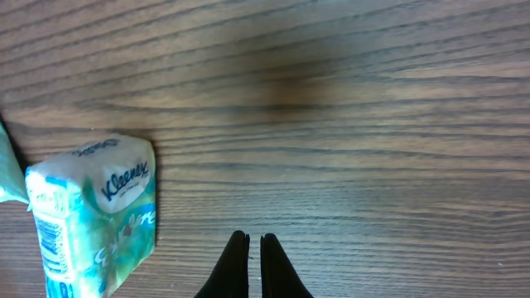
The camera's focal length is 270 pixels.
From the end effector fingertips to the Kleenex tissue pack near 91,185 it is 7.0 cm.
